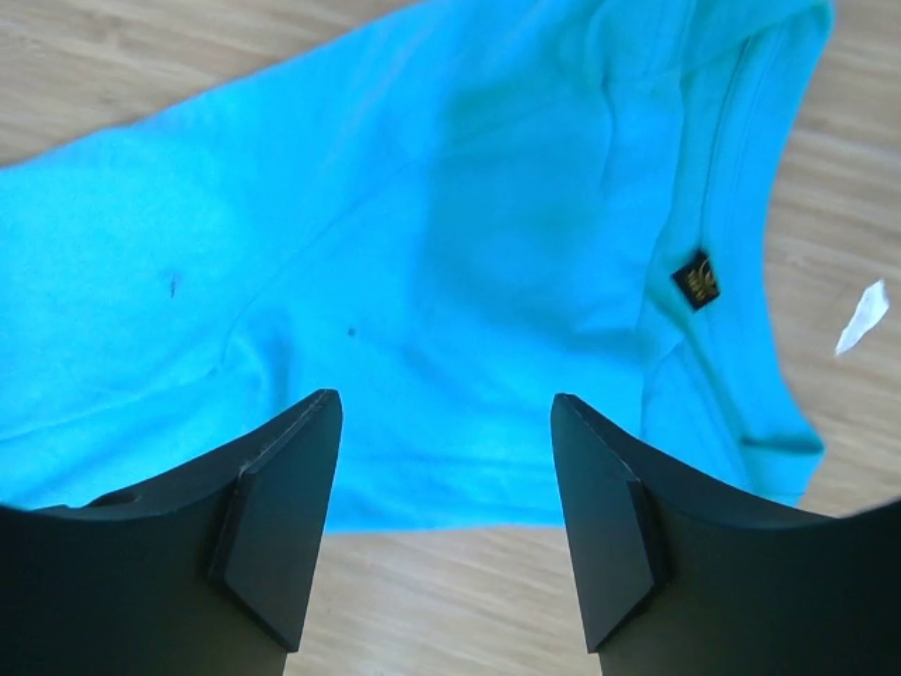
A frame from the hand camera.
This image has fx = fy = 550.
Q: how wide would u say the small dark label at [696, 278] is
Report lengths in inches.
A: ~0.5 inches.
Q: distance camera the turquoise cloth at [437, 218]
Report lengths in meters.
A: ~0.214 meters.
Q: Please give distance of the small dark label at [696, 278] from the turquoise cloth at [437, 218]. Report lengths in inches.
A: ~4.0 inches.
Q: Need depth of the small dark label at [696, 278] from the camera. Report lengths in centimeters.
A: ~20.6 centimeters.
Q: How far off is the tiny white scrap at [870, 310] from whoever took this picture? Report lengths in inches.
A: ~7.9 inches.
